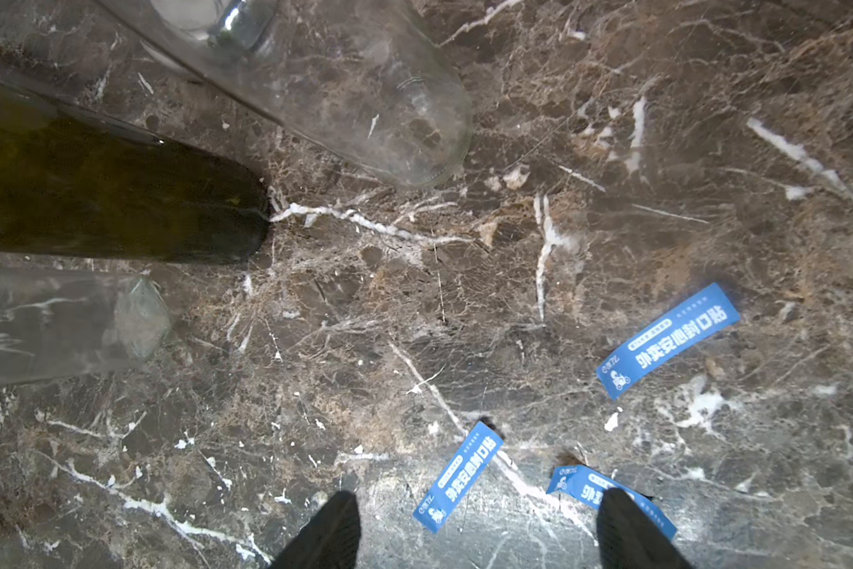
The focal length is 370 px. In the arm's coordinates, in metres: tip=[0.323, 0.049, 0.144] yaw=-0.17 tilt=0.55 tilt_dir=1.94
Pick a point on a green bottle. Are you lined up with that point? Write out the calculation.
Green bottle: at (66, 182)
Spot straight below the gripper: (547, 390)
Error right in the picture ≈ -0.211 m
Error up in the picture ≈ 0.101 m
Picture right, in the arm's axes = (cos(yaw), sin(yaw)) = (cos(-0.17), sin(-0.17)) = (0.986, -0.169)
Picture up, in the arm's axes = (-sin(yaw), cos(yaw)) = (0.169, 0.986)
Move = error right × picture right + error up × picture up = -0.211 × (0.986, -0.169) + 0.101 × (0.169, 0.986) = (-0.191, 0.135) m
New position = tip + move = (0.323, 0.049) + (-0.191, 0.135) = (0.132, 0.184) m
Length of the move = √((-0.191)² + 0.135²) = 0.234 m
Lined up (within 0.02 m)? 0.234 ≥ 0.02, so no
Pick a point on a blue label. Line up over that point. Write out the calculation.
Blue label: at (706, 312)
Spot straight below the gripper: (547, 390)
Error right in the picture ≈ 0.081 m
Error up in the picture ≈ 0.045 m
Picture right, in the arm's axes = (cos(yaw), sin(yaw)) = (cos(-0.17), sin(-0.17)) = (0.986, -0.169)
Picture up, in the arm's axes = (-sin(yaw), cos(yaw)) = (0.169, 0.986)
Move = error right × picture right + error up × picture up = 0.081 × (0.986, -0.169) + 0.045 × (0.169, 0.986) = (0.087, 0.031) m
New position = tip + move = (0.323, 0.049) + (0.087, 0.031) = (0.410, 0.080) m
Length of the move = √(0.087² + 0.031²) = 0.092 m
Lined up to begin with (within 0.02 m)? 0.092 ≥ 0.02, so no
